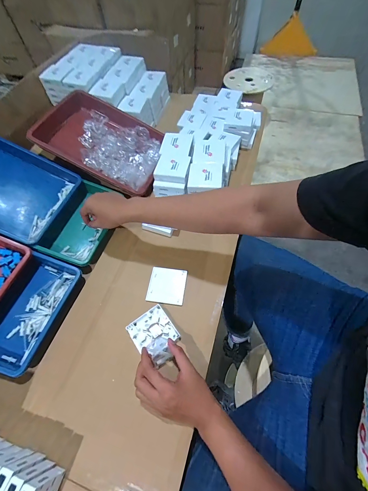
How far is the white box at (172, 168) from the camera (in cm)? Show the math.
Edge pixels: (155, 168), (188, 168)
Real size ≈ 9.1 cm
Size in pixels = 188 − 155 = 33 px
Focal length ≈ 230 px
Depth = focal length × real size ÷ size in pixels = 230 × 9.1 ÷ 33 = 63.4 cm
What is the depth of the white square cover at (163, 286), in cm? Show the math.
Edge pixels: (148, 283), (185, 288)
Real size ≈ 8.8 cm
Size in pixels = √((185 − 148)² + (288 − 283)²) = 37 px
Depth = focal length × real size ÷ size in pixels = 230 × 8.8 ÷ 37 = 54.7 cm
